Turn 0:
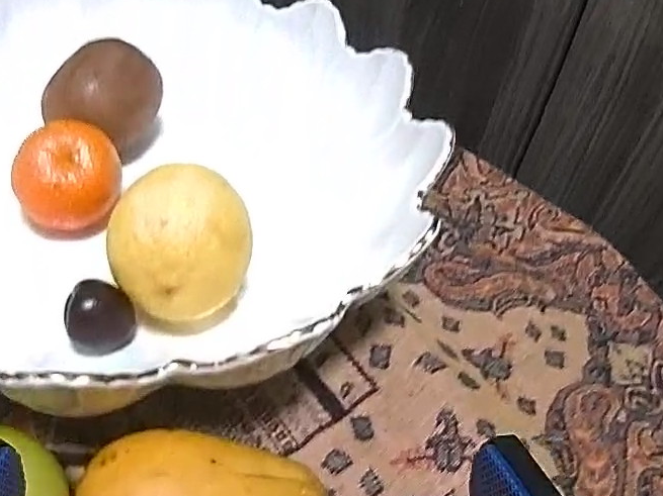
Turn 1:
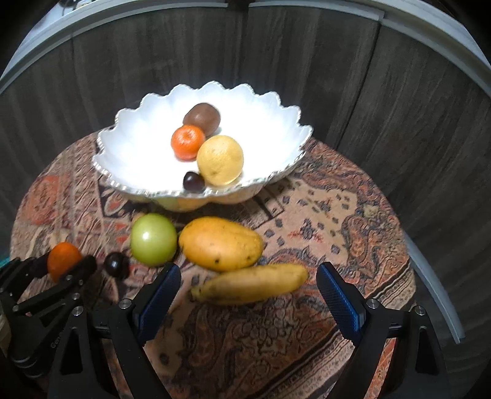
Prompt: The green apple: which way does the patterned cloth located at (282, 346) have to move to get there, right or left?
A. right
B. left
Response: B

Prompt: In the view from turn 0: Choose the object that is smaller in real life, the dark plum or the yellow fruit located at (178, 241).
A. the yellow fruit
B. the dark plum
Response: B

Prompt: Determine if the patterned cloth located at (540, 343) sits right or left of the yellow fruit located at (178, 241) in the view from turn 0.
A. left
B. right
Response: B

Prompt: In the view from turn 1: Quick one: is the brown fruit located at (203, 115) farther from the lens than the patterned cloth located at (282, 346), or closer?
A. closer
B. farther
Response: B

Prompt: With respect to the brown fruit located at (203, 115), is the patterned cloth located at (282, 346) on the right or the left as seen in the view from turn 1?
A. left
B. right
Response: B

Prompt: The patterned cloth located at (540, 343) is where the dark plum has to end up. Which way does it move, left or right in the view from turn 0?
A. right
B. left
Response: A

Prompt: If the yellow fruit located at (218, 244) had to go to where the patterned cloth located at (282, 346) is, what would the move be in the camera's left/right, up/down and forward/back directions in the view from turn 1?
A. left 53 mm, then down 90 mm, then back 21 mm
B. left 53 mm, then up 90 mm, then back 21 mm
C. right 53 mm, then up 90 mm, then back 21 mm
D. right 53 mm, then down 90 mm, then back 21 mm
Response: D

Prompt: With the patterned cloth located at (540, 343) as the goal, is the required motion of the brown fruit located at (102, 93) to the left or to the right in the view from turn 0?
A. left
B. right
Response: B

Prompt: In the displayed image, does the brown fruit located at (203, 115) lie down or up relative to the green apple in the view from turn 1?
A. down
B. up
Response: B

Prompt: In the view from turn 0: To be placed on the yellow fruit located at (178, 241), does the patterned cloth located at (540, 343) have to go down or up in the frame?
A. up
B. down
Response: A

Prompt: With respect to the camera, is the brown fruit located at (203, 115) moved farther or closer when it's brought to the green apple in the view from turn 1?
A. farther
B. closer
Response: B

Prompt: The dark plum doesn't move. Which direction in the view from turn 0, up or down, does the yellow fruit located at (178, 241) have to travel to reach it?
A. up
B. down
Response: B

